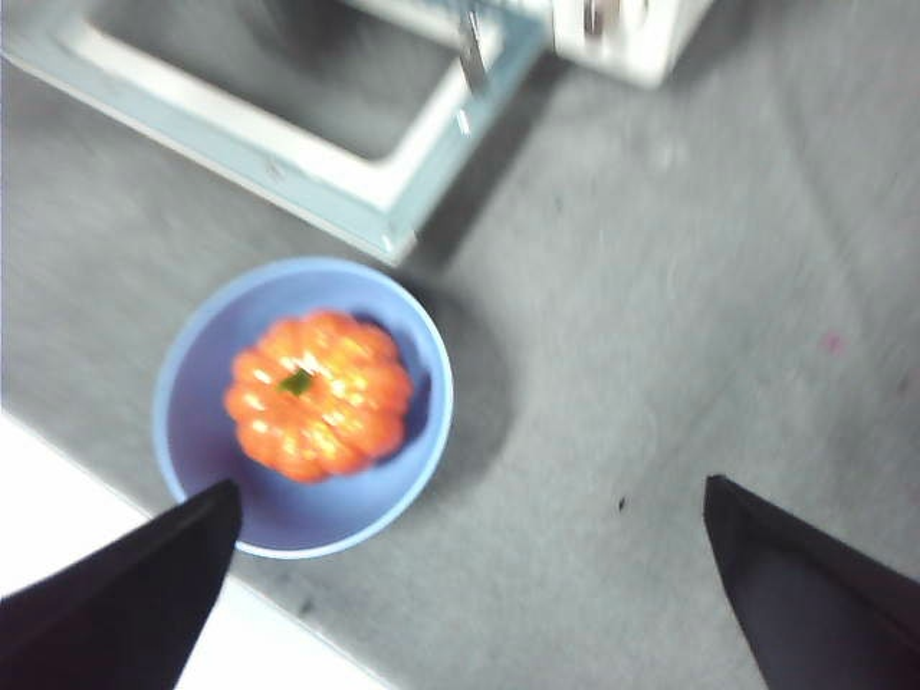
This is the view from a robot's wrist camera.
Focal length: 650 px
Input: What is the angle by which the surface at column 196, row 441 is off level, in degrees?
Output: about 67°
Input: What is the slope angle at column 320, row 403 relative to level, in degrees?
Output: about 5°
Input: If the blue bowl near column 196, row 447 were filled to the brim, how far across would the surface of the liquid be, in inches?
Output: about 5.0 inches
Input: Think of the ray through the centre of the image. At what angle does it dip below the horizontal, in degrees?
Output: about 73°
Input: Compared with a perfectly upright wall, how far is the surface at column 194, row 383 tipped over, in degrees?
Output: about 23°
